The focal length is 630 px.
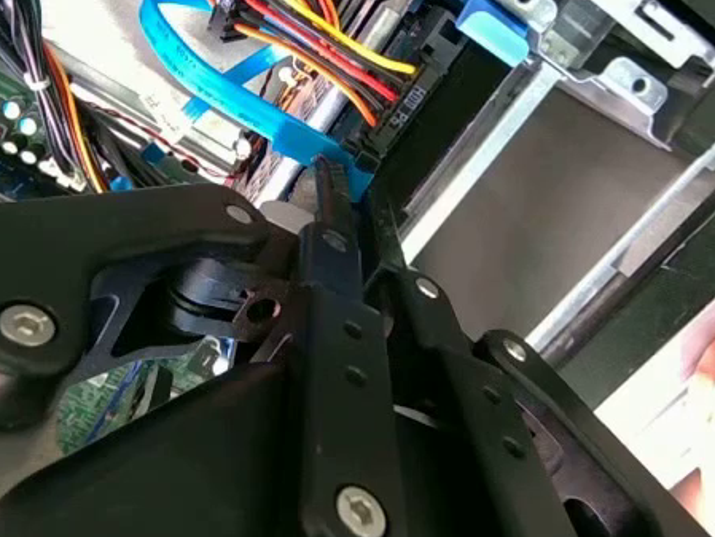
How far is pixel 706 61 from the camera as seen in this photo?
0.142 meters

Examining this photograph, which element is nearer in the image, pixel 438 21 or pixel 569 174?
pixel 438 21

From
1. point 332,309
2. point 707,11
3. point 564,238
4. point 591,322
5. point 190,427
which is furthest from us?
point 564,238

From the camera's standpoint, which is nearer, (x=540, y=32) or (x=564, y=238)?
(x=540, y=32)

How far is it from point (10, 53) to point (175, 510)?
0.688 ft

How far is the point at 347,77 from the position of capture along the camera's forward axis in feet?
0.483

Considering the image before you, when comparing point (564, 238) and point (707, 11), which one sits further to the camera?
point (564, 238)

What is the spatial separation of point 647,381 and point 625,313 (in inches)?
10.87

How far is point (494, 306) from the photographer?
240mm

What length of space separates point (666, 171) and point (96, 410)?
0.319 meters

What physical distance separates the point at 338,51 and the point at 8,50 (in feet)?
0.465

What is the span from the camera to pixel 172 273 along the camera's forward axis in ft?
0.347

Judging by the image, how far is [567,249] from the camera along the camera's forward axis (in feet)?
0.707

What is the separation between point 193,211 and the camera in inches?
4.23

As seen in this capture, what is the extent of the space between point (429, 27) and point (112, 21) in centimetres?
19.0

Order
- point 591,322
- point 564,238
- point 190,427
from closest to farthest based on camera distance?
point 190,427
point 591,322
point 564,238

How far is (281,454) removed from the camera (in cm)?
7.8

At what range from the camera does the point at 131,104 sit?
292 millimetres

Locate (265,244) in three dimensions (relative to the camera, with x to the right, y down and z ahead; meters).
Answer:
(-0.017, -0.005, 0.117)

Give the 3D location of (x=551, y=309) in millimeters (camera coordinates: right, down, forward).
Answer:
(51, 11, 172)

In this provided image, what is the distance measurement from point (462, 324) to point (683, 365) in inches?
8.75

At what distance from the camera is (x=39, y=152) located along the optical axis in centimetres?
27.9

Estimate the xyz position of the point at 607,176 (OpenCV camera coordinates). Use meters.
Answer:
(0.080, -0.030, 0.211)
